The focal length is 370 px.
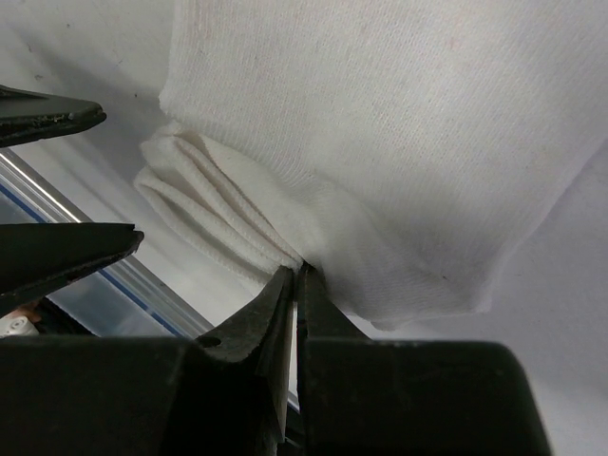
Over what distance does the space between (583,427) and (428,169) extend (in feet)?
0.40

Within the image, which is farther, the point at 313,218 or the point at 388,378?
the point at 313,218

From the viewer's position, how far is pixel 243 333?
8.0cm

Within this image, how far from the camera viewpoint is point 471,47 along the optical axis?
0.07m

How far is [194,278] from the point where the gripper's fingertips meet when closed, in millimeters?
104

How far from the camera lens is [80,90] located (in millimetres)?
147

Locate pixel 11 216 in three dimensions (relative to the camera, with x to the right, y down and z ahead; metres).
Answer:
(-0.275, -0.009, 0.339)

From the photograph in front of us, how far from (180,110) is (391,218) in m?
0.07

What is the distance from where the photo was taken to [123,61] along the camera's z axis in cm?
12.1

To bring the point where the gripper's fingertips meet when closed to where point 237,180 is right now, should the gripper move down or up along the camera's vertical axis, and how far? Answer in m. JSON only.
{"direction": "up", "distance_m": 0.034}

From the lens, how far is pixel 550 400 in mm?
132

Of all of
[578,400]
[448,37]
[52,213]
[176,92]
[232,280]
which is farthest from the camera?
[52,213]

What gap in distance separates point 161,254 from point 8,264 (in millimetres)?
110

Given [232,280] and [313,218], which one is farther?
[232,280]

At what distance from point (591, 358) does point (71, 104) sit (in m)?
0.17

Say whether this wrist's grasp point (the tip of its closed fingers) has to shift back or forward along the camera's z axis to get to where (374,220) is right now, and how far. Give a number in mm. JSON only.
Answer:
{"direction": "back", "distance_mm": 42}

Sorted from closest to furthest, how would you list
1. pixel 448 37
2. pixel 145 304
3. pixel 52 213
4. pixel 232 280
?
pixel 448 37 < pixel 232 280 < pixel 52 213 < pixel 145 304

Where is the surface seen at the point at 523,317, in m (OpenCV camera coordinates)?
(0.063, 0.027, 0.110)

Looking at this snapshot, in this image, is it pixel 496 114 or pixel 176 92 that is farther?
pixel 176 92

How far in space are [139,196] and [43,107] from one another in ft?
0.28

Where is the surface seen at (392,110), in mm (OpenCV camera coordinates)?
(18, -26, 83)

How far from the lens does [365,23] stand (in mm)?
74

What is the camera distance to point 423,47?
7.2 centimetres

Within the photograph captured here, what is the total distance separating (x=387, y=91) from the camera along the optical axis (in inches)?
3.22

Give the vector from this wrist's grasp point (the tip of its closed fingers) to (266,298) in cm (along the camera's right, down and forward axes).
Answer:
(-0.7, 0.2, -4.5)

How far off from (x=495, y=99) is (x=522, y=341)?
0.273ft

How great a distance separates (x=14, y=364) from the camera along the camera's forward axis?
0.108 ft
